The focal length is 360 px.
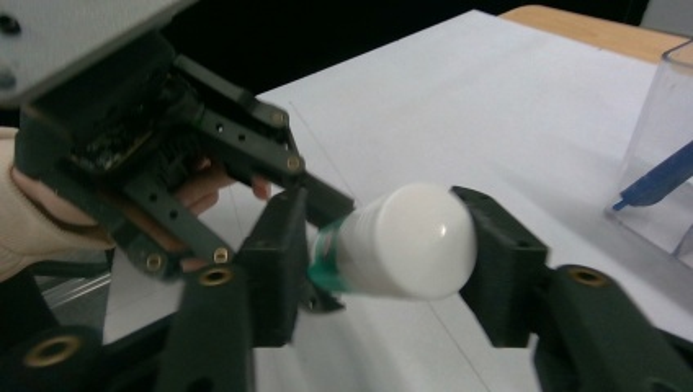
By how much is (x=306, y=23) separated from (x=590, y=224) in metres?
0.74

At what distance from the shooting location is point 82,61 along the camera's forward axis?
10.5 centimetres

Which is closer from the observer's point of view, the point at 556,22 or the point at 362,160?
the point at 362,160

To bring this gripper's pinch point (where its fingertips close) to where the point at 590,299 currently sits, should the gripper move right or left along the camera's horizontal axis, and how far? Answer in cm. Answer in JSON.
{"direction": "right", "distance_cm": 3.3}

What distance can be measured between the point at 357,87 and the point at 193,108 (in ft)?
0.96

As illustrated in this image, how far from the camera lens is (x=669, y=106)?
15.8 centimetres

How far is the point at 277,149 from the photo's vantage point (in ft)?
0.48

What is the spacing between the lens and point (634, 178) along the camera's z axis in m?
0.19

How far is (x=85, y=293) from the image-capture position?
1.32 m

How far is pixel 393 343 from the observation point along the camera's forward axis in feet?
0.63

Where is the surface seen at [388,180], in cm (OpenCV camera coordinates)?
(3.4, -1.2, 28.7)

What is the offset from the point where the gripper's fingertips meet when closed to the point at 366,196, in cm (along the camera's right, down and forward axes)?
(0.8, -0.5, 16.7)

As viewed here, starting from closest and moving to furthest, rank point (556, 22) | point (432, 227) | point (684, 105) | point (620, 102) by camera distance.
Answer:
1. point (432, 227)
2. point (684, 105)
3. point (620, 102)
4. point (556, 22)

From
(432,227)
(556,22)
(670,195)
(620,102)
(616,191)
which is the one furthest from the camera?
(556,22)

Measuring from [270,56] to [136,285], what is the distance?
0.65 meters

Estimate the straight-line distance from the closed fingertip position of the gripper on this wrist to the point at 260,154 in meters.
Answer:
0.06

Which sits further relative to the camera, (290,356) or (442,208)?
(290,356)

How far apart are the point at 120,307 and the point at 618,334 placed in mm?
291

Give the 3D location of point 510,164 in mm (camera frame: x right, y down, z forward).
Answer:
(125, -24, 269)

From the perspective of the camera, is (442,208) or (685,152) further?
(685,152)

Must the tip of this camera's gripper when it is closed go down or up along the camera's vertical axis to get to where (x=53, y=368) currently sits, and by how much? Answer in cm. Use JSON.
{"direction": "down", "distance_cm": 1.8}

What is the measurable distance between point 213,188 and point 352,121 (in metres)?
0.21

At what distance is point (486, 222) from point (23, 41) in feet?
0.42

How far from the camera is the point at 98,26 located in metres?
0.10

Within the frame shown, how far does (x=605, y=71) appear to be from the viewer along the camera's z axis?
0.33 meters

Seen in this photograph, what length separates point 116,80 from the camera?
0.408ft

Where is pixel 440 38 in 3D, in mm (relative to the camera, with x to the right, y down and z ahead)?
(122, -202, 455)
